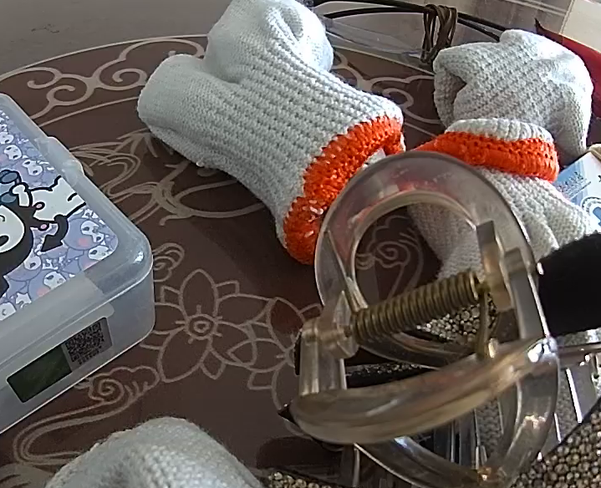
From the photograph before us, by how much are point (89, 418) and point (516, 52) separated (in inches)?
7.91

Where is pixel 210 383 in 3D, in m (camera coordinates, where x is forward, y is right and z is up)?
(0.140, -0.024, -0.039)

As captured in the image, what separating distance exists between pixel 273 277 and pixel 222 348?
0.100 ft

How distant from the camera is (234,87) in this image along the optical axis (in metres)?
0.178

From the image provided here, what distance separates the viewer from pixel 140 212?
17.6cm

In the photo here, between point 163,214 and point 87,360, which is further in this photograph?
point 163,214

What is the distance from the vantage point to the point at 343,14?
0.996 ft

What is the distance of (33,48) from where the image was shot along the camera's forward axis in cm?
25.1

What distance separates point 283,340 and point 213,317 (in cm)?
2.2

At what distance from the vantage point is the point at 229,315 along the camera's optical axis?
0.155 meters

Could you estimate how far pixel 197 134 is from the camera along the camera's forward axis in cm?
18.2

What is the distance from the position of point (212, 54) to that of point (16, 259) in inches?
4.40

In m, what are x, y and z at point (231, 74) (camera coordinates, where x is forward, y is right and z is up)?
(0.181, -0.023, 0.061)

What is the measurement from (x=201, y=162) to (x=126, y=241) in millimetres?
70

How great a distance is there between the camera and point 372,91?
0.251 metres

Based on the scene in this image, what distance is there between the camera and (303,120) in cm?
16.8

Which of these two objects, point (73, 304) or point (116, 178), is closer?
point (73, 304)

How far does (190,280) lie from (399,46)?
0.670 ft

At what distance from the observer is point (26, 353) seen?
0.106 m

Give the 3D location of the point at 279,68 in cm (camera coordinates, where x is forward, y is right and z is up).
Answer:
(17.5, -0.6, 6.1)

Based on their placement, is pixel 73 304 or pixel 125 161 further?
pixel 125 161
